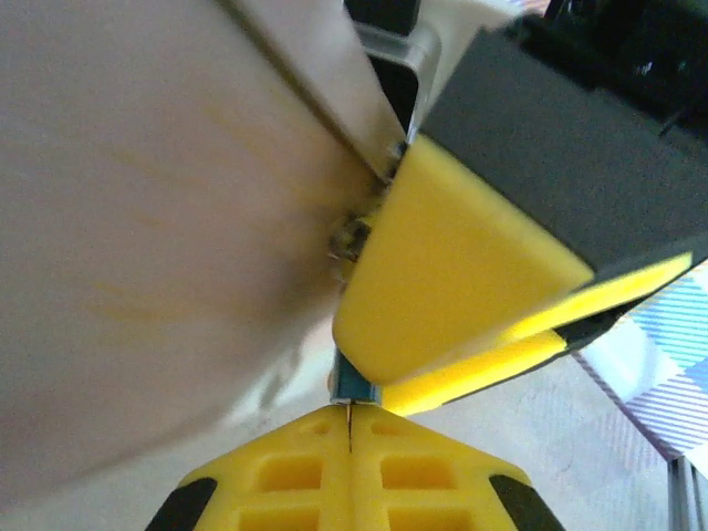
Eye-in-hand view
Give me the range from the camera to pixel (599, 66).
8.1cm.
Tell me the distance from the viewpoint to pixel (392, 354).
7.5cm.
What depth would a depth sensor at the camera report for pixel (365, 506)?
5.8cm.
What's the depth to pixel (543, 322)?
7.3cm.
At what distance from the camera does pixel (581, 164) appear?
6.7cm.
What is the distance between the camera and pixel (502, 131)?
7.0cm.
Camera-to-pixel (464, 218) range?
6.7cm.
